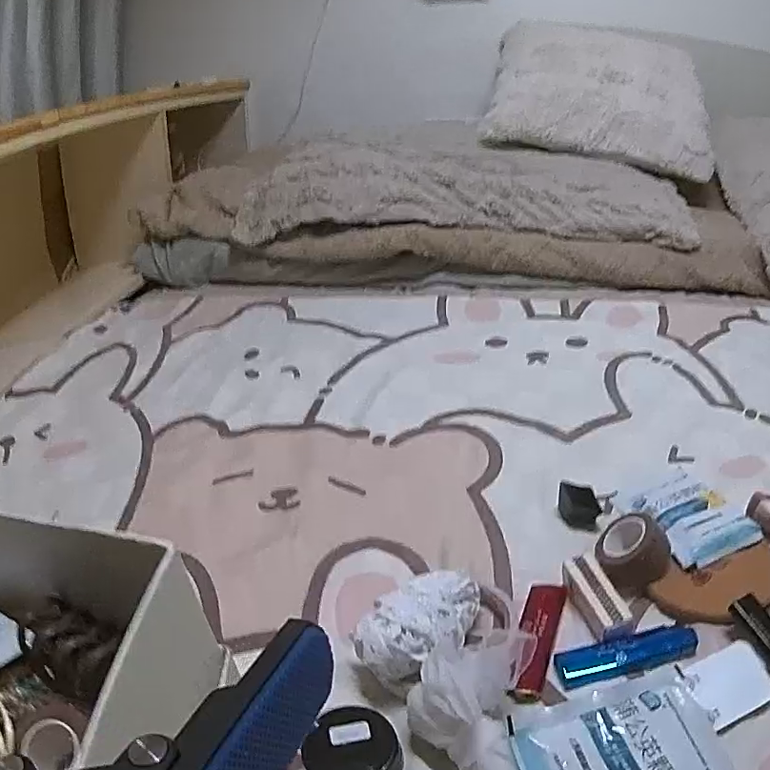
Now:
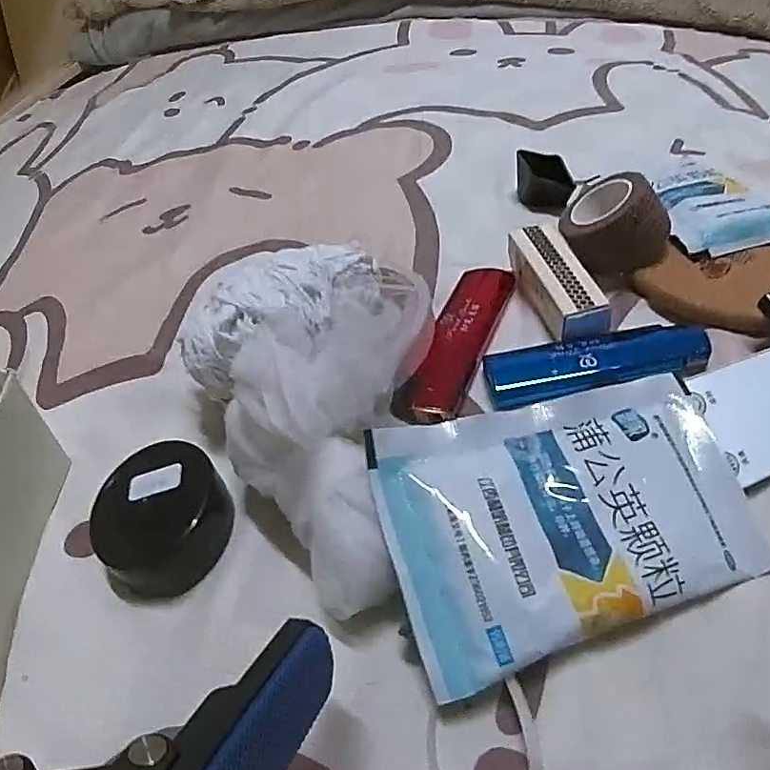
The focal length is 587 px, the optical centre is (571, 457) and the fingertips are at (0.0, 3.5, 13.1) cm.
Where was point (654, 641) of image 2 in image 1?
out of view
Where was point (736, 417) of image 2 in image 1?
[712, 690]
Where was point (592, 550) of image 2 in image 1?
out of view
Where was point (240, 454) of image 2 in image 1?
[424, 723]
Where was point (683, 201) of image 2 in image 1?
[679, 521]
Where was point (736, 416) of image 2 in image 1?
[712, 689]
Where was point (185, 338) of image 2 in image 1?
[363, 641]
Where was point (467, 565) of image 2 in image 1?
out of view
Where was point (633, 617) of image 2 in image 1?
out of view
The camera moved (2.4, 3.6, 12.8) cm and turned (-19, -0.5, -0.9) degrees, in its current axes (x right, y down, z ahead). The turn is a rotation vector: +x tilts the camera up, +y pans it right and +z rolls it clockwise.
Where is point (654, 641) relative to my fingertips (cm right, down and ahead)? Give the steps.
In image 1: out of view, so can't triangulate
Depth by eye ≈ 14.8 cm
Right of the camera ≈ 2.2 cm
Down from the camera ≈ 4.8 cm
Offset = (right, down, depth) - fingertips = (2.2, 4.8, 14.8) - (0.0, 3.5, 13.1) = (2.2, 1.3, 1.7) cm
Would the fingertips close on that exact spot? maybe
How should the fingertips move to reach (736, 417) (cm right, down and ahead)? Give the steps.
In image 1: (712, 690)
Lens distortion: too large to triangulate
Depth by eye ≈ 18.1 cm
Right of the camera = (x - centre x) · depth / focal length = (736 - 571) · 18.1 / 587 = 5.1 cm
Down from the camera = (y - centre y) · depth / focal length = (417 - 457) · 18.1 / 587 = -1.2 cm
Offset = (right, down, depth) - fingertips = (5.1, -1.2, 18.1) - (0.0, 3.5, 13.1) = (5.1, -4.7, 5.0) cm
Would the fingertips close on that exact spot? no
